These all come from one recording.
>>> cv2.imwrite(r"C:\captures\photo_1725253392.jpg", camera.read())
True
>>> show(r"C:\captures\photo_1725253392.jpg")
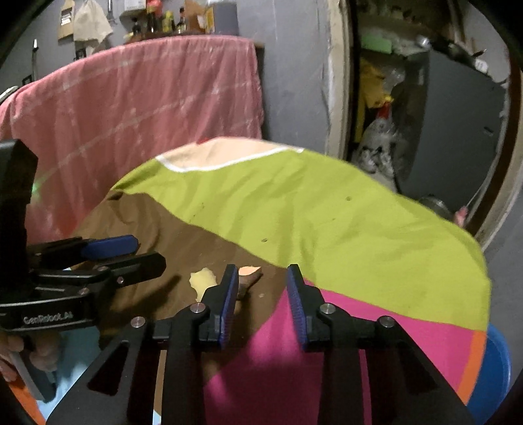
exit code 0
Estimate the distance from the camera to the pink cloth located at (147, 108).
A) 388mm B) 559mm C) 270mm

C)

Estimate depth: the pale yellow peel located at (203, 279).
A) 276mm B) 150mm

B)

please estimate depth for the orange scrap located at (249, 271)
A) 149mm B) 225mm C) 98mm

A)

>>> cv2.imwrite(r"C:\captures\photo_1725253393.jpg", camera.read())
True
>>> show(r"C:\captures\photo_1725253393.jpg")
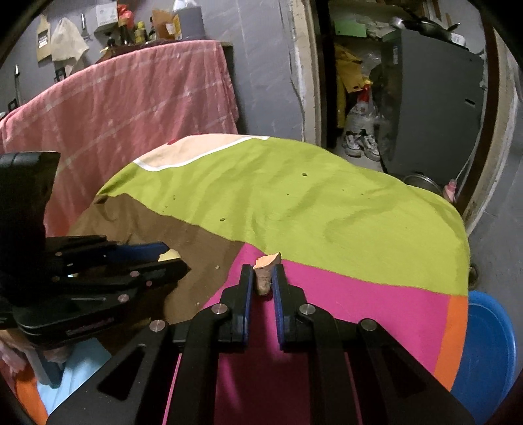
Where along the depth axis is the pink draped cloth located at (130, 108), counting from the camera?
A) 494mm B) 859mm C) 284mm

C)

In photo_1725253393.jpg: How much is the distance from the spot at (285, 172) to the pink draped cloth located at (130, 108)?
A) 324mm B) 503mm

A)

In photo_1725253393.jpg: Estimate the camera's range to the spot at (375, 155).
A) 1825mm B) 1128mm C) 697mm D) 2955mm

B)

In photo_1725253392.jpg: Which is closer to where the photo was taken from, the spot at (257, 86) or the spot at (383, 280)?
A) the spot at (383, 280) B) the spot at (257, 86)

A)

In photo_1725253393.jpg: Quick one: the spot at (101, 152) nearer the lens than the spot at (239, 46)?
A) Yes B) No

A)

